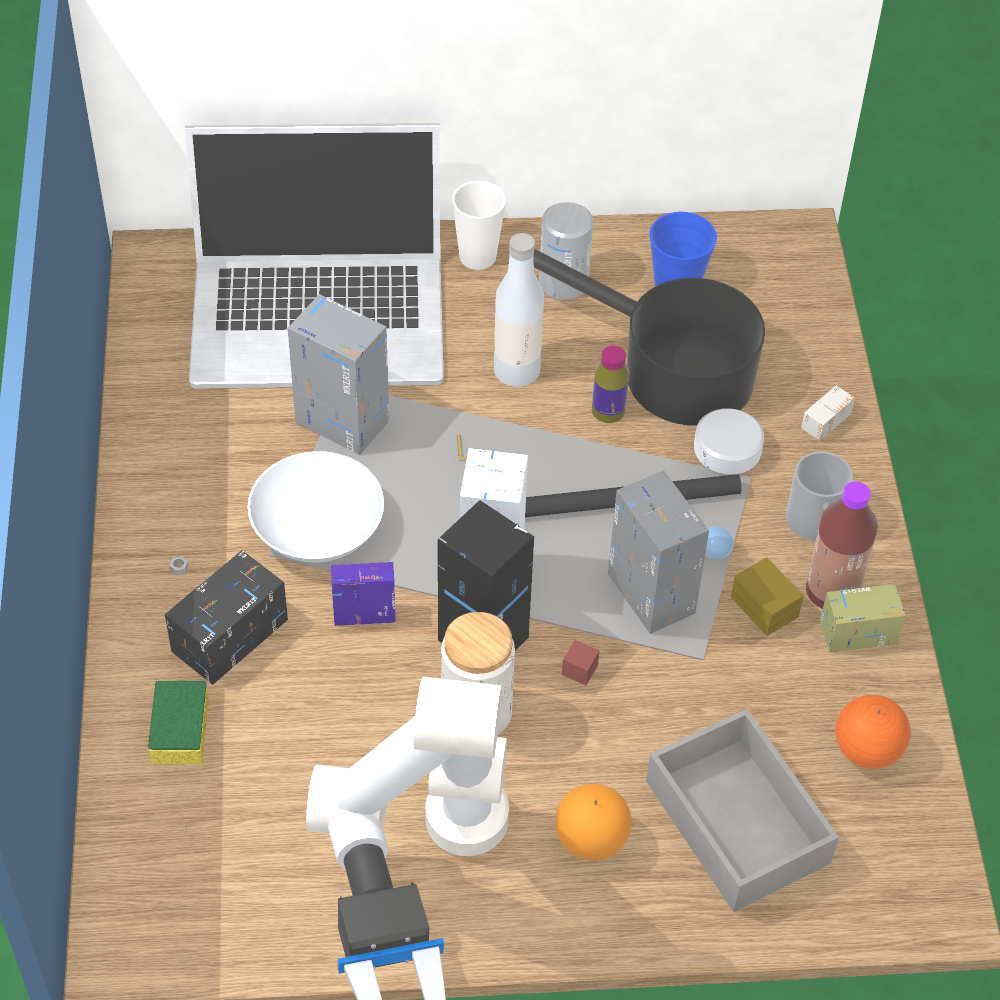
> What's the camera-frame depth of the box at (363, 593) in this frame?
around 2.45 m
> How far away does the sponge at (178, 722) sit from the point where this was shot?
around 2.37 m
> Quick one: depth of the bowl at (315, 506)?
around 2.60 m
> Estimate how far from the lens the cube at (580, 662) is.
around 2.43 m
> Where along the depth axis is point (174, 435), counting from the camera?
around 2.67 m
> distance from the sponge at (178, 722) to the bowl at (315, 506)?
around 0.36 m
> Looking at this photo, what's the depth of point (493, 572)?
around 2.30 m
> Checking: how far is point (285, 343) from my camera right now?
around 2.75 m
